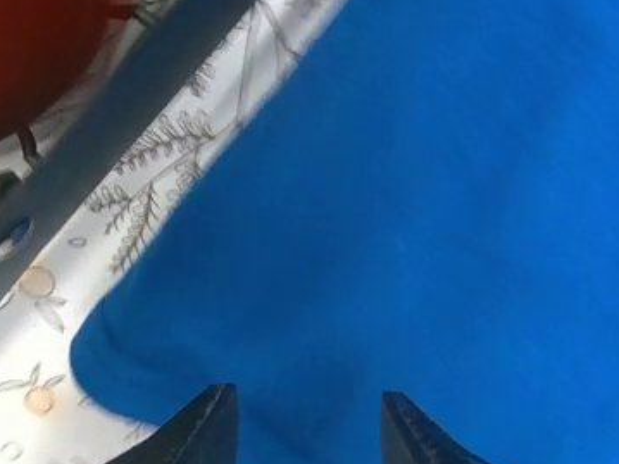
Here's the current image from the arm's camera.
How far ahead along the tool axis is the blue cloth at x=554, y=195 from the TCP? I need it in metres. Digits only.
0.035

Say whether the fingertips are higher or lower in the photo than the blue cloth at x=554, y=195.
lower

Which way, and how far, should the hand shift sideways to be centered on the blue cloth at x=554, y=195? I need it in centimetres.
right: 5.5

